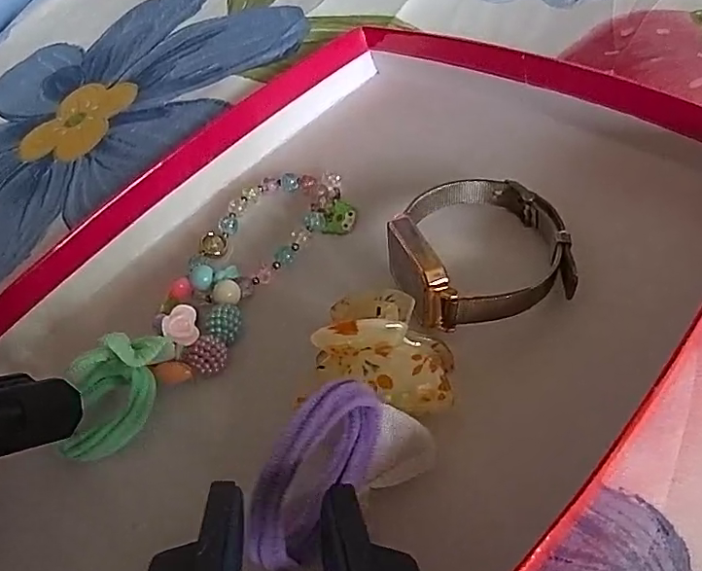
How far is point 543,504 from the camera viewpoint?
0.445ft

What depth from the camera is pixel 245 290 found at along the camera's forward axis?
0.705 ft

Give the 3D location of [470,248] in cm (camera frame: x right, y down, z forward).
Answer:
(4.0, -1.3, 20.0)

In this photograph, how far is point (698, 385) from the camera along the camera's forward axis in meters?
0.148

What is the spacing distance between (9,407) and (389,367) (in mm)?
104

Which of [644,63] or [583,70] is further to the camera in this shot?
[644,63]

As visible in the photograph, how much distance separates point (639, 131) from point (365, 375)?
148mm

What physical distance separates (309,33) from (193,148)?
117 mm

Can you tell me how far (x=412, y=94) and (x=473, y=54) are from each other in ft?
0.116

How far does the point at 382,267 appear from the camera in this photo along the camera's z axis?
0.677 ft

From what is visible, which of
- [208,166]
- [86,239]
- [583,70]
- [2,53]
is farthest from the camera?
[2,53]

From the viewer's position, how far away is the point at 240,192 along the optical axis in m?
0.261

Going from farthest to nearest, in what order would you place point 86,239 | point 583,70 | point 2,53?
1. point 2,53
2. point 86,239
3. point 583,70

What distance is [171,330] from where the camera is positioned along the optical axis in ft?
0.619

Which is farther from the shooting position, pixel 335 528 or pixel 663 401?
pixel 663 401

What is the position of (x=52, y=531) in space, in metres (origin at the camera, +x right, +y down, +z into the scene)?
(-0.095, 0.079, 0.165)

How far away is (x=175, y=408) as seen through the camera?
0.614 feet

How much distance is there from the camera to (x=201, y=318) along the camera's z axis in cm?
20.2

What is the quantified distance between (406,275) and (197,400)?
0.078 m

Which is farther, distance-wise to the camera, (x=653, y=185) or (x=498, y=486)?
(x=653, y=185)

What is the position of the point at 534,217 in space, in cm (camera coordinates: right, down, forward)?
(6.3, -2.4, 19.7)

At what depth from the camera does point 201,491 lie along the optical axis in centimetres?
16.4

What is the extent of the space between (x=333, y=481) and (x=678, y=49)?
0.253 metres
